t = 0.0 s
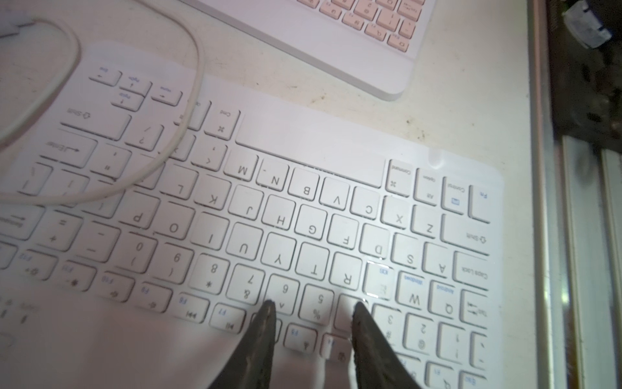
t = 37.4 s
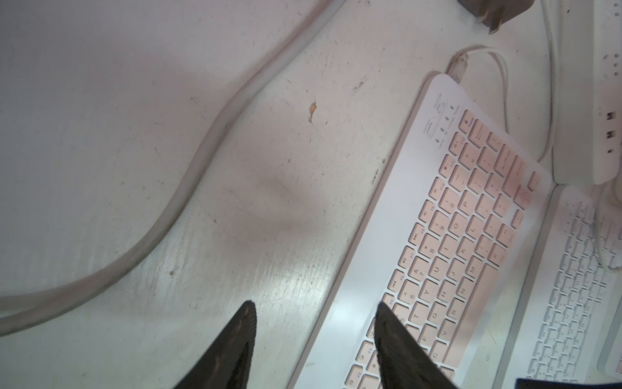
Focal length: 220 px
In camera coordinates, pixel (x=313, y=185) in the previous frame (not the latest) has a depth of 11.4 cm.
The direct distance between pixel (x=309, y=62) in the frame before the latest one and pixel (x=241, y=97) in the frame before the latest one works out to 4.9 cm.
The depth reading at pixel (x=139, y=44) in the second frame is 9.8 cm.
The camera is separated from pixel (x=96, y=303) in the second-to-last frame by 9.1 cm.
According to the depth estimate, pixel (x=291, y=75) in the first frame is 13.4 cm from the camera.
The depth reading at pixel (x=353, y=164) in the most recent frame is 13.4 cm.
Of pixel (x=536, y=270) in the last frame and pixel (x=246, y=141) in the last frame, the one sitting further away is pixel (x=536, y=270) in the last frame.
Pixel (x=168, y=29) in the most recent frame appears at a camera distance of 10.1 cm.
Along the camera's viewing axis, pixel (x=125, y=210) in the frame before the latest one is 10.0 cm out.
